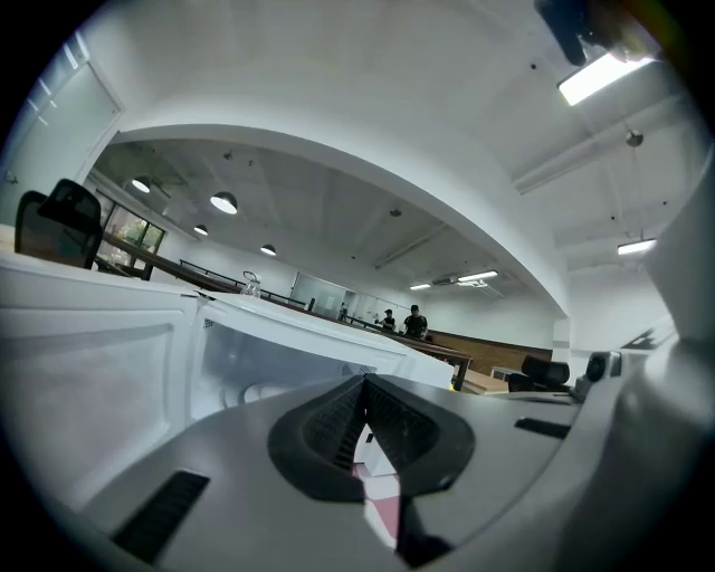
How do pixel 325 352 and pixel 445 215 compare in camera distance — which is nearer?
pixel 325 352

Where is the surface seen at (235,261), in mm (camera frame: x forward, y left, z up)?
(4342, 3699, 825)

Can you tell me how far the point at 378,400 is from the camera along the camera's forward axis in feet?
0.298

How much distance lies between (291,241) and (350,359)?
16.886ft

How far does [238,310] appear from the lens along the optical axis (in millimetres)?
202

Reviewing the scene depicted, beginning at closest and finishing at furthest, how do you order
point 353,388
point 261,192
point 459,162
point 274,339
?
point 353,388, point 274,339, point 459,162, point 261,192

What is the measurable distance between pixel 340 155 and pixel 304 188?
2249 millimetres

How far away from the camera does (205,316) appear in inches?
7.25

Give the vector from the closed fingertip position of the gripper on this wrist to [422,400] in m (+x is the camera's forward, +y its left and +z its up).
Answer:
(-0.044, -0.021, 0.003)

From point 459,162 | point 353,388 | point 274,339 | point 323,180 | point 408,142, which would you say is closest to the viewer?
point 353,388

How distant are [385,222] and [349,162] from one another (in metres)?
2.350

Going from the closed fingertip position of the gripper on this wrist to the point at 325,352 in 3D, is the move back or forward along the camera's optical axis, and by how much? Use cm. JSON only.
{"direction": "forward", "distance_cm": 12.5}

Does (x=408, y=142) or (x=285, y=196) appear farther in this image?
(x=285, y=196)

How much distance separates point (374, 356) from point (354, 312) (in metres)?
4.880

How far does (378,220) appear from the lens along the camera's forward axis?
10.933 ft

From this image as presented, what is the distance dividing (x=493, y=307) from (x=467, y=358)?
151.95 inches

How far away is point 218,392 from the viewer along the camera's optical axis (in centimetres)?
24.9

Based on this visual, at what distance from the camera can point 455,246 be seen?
3.290m

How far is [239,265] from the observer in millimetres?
4394

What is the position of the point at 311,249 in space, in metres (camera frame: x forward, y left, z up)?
(4.891, 1.444, 1.201)

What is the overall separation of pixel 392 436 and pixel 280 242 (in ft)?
17.552

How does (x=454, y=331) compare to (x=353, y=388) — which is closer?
(x=353, y=388)

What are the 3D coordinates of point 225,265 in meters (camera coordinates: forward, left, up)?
(4.243, 4.006, 0.726)

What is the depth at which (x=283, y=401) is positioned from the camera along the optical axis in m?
0.066

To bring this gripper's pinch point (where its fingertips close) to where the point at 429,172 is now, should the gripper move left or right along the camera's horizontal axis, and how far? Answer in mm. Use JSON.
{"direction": "right", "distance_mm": 599}

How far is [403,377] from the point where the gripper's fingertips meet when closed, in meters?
0.184

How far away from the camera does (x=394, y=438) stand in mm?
73
